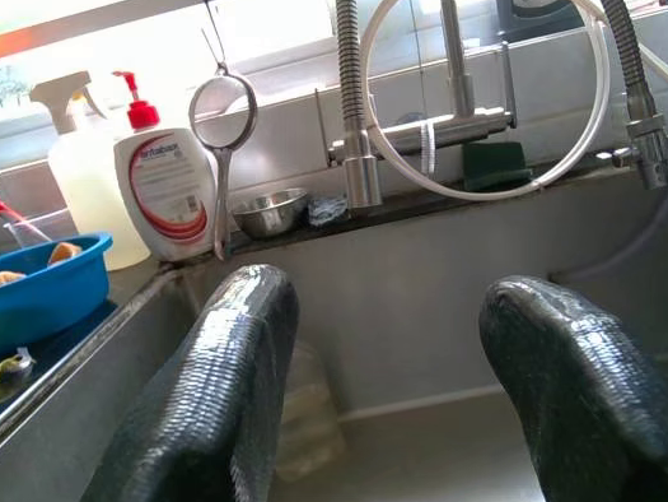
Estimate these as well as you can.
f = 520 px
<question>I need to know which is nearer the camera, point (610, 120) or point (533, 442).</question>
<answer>point (533, 442)</answer>
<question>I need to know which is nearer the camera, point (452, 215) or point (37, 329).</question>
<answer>point (37, 329)</answer>
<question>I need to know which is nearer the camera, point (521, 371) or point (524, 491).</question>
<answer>point (521, 371)</answer>
